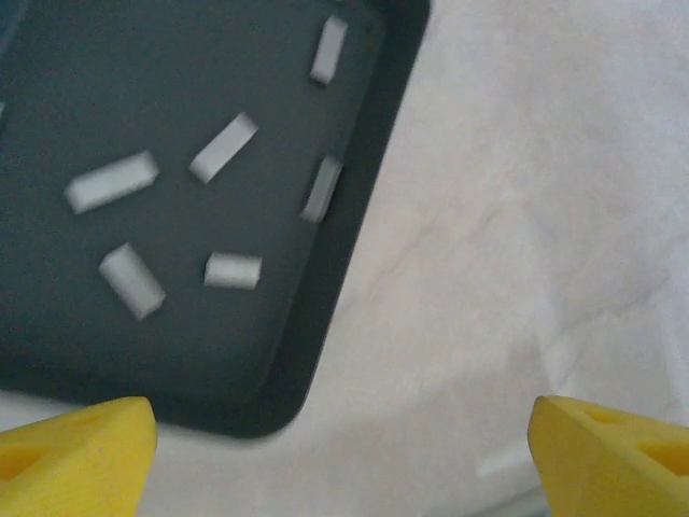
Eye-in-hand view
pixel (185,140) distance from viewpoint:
215 mm
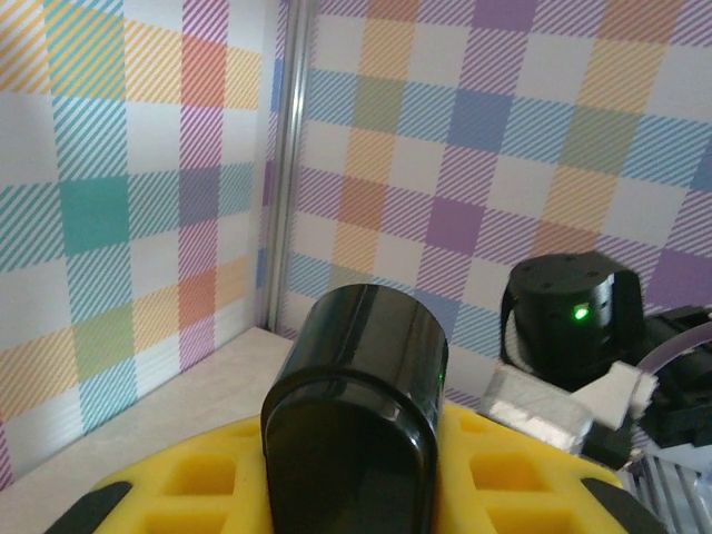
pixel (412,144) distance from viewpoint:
754 mm
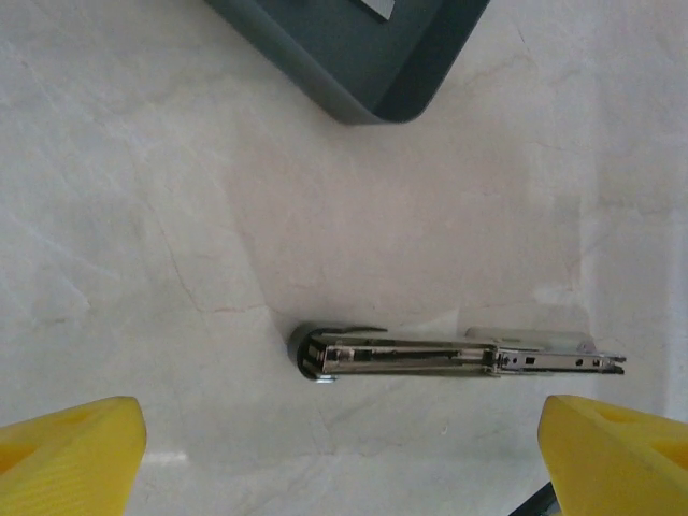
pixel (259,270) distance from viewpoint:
222 mm
